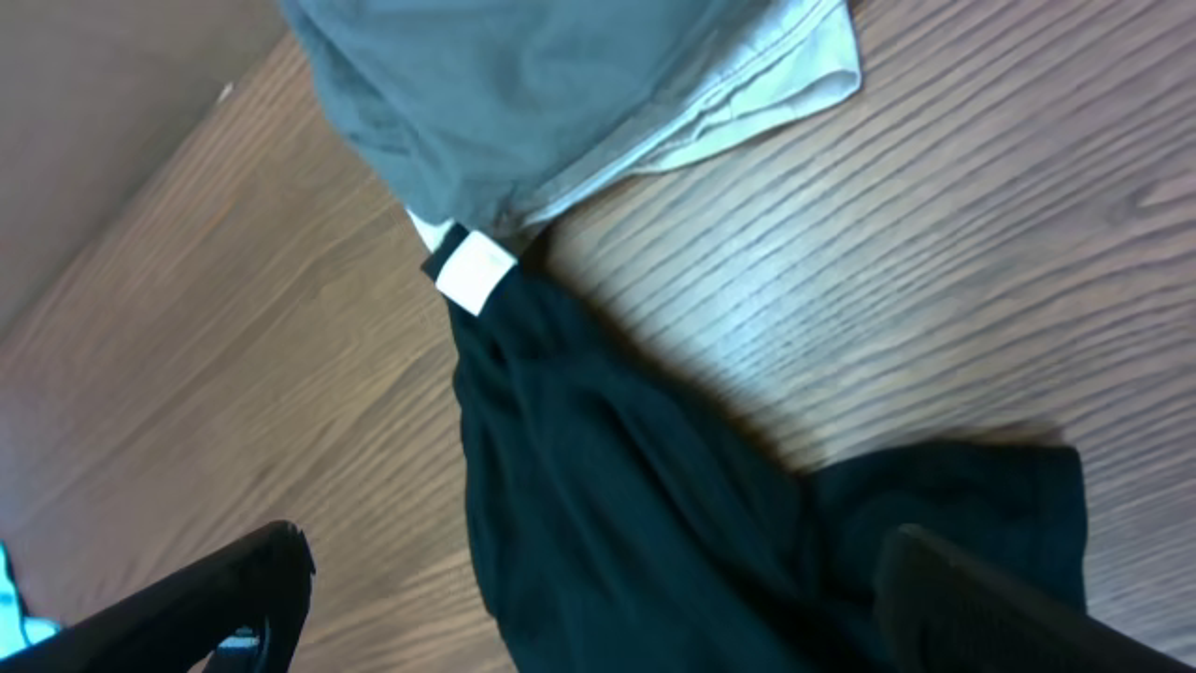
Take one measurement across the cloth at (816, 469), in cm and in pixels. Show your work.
Actual size ≈ 29.8 cm
Edge pixels: (468, 469), (1079, 469)
Size in pixels = 1079 - 468 = 611 px
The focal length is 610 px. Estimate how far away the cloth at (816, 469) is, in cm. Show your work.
Depth = focal length * actual size / size in pixels = 610 * 29.8 / 611 = 29.8 cm
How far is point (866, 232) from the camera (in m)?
0.288
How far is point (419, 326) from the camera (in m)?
0.387
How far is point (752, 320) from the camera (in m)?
0.309
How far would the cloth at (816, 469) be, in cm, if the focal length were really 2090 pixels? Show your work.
Depth = focal length * actual size / size in pixels = 2090 * 29.8 / 611 = 101.9 cm
